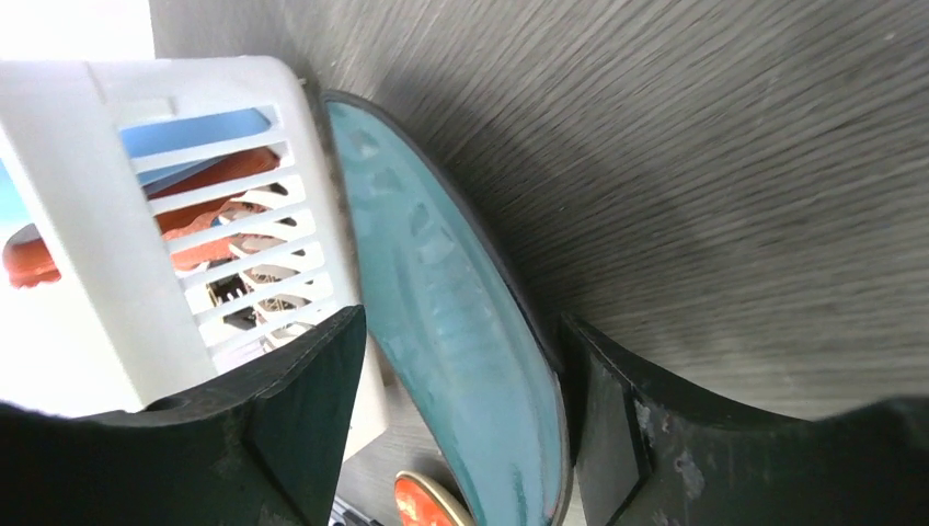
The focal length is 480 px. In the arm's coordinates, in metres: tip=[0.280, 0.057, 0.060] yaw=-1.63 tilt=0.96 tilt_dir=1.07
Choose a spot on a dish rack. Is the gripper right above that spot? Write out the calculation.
Dish rack: pixel (146, 312)
Spot straight below the gripper: (560, 271)
Offset right in the picture ≈ -0.136 m
Offset up in the picture ≈ -0.040 m
Picture right, in the arm's axes = (cos(yaw), sin(yaw)) = (cos(-1.63), sin(-1.63)) = (-0.059, -0.998)
Picture up, in the arm's axes = (-sin(yaw), cos(yaw)) = (0.998, -0.059)
Move = offset right · picture right + offset up · picture up = -0.136 · (-0.059, -0.998) + (-0.040) · (0.998, -0.059) = (-0.032, 0.138) m
Target = tip + move = (0.280, 0.057) + (-0.032, 0.138) = (0.248, 0.195) m
Length of the move = √((-0.032)² + 0.138²) = 0.142 m
Lined up (within 0.02 m)? 0.142 ≥ 0.02, so no
